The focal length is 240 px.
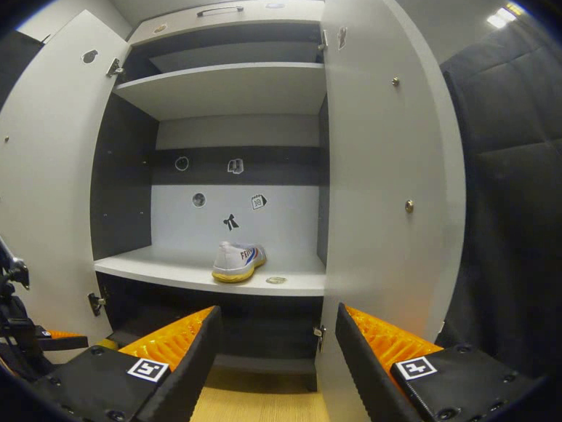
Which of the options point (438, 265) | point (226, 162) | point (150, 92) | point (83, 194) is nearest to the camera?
point (438, 265)

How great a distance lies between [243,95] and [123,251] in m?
0.524

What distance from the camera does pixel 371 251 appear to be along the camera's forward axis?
178mm

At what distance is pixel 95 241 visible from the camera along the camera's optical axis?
0.369 metres

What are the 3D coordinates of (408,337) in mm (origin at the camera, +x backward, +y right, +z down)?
(-89, 66, 74)

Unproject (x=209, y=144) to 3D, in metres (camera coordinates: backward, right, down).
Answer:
(-0.610, -0.201, -0.214)

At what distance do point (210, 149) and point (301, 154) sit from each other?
254 millimetres

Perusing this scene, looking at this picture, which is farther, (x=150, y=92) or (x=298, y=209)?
(x=298, y=209)

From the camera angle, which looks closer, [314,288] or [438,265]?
[438,265]

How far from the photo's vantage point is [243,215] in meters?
0.619

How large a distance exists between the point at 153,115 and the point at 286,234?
551 millimetres

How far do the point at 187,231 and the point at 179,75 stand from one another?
462 mm

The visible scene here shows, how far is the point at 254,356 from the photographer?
36.7 cm

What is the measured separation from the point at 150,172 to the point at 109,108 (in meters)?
0.267

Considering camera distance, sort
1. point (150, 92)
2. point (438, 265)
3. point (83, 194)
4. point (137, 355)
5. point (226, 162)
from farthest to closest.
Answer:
point (226, 162)
point (150, 92)
point (83, 194)
point (438, 265)
point (137, 355)

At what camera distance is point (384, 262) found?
6.10 inches

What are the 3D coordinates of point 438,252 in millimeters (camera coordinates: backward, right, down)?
(-95, 79, 24)

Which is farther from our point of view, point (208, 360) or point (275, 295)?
point (275, 295)

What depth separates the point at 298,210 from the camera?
2.030ft

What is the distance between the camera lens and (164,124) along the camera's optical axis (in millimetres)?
606

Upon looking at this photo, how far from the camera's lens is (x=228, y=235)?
0.620 metres

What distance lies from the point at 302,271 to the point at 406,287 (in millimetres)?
348

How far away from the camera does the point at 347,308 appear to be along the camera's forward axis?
140mm
